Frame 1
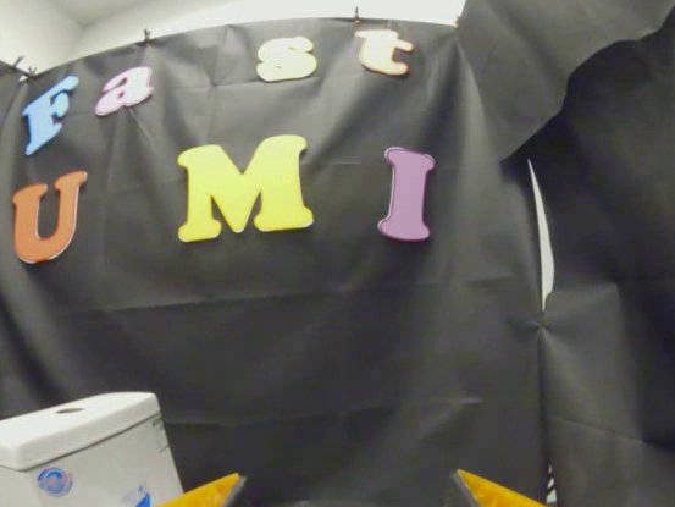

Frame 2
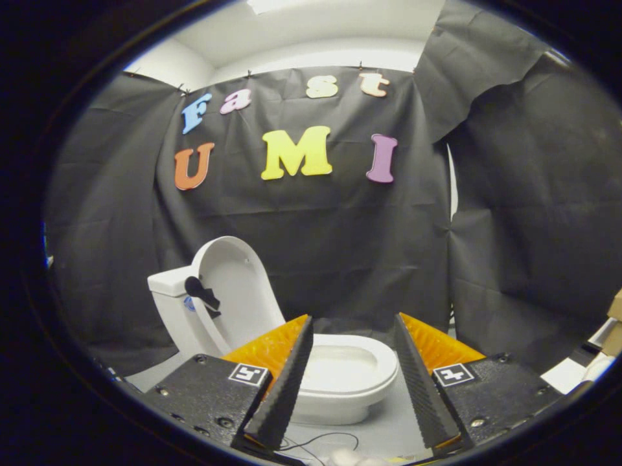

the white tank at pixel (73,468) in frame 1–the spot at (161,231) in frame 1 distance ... 91.0 cm
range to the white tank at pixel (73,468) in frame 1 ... 34.6 cm
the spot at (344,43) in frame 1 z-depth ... 129.8 cm
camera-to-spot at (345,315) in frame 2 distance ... 121.4 cm
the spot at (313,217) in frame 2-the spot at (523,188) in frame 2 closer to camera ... the spot at (523,188) in frame 2
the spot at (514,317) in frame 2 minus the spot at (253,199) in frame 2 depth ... -81.4 cm
